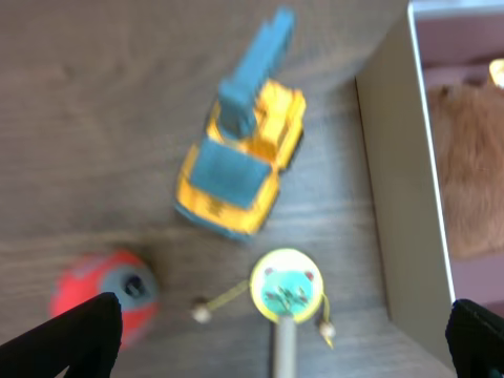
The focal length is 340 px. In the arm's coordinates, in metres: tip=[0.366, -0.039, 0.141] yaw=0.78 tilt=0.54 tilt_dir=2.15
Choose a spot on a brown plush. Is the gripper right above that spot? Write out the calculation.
Brown plush: pixel (487, 146)
Spot straight below the gripper: (260, 251)
Offset right in the image ≈ 0.118 m
Offset up in the image ≈ 0.064 m
Image right, in the arm's axes = (cos(yaw), sin(yaw)) = (cos(0.78), sin(0.78)) = (0.711, 0.703)
Image up, in the arm's axes = (-sin(yaw), cos(yaw)) = (-0.703, 0.711)
Move = offset right * image right + offset up * image up = 0.118 * (0.711, 0.703) + 0.064 * (-0.703, 0.711) = (0.039, 0.128) m
New position = tip + move = (0.366, -0.039) + (0.039, 0.128) = (0.405, 0.089) m
Length of the move = sqrt(0.039^2 + 0.128^2) = 0.134 m
Lined up (within 0.02 m)? 0.134 >= 0.02, so no
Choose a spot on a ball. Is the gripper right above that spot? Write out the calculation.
Ball: pixel (116, 273)
Spot straight below the gripper: (260, 251)
Offset right in the image ≈ -0.085 m
Offset up in the image ≈ -0.008 m
Image right, in the arm's axes = (cos(yaw), sin(yaw)) = (cos(0.78), sin(0.78)) = (0.711, 0.703)
Image up, in the arm's axes = (-sin(yaw), cos(yaw)) = (-0.703, 0.711)
Move = offset right * image right + offset up * image up = -0.085 * (0.711, 0.703) + (-0.008) * (-0.703, 0.711) = (-0.055, -0.065) m
New position = tip + move = (0.366, -0.039) + (-0.055, -0.065) = (0.311, -0.104) m
Length of the move = sqrt((-0.055)^2 + (-0.065)^2) = 0.085 m
Lined up (within 0.02 m)? 0.085 >= 0.02, so no
